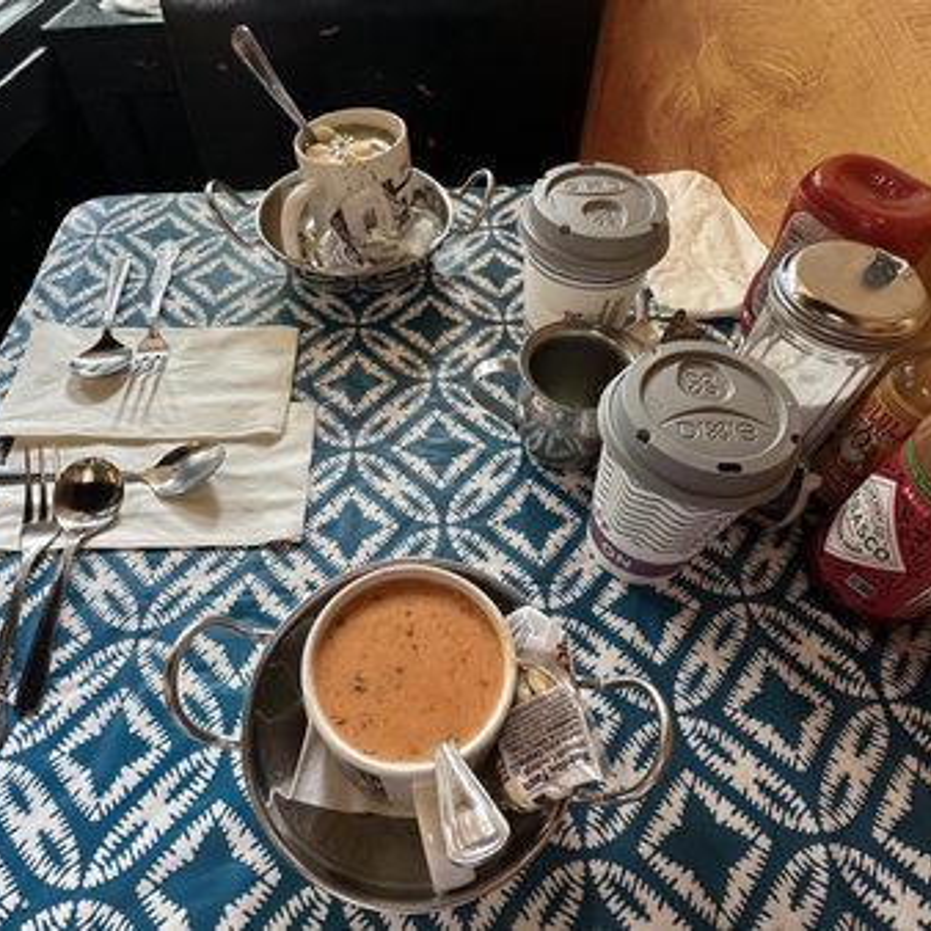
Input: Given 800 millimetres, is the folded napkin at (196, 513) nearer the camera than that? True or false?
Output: true
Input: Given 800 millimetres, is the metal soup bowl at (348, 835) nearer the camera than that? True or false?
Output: true
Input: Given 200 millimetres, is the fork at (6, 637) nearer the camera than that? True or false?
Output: false
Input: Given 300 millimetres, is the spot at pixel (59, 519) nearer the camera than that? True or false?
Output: false
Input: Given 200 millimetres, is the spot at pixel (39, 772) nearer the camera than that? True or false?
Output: false
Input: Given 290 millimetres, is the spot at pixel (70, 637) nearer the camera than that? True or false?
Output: false
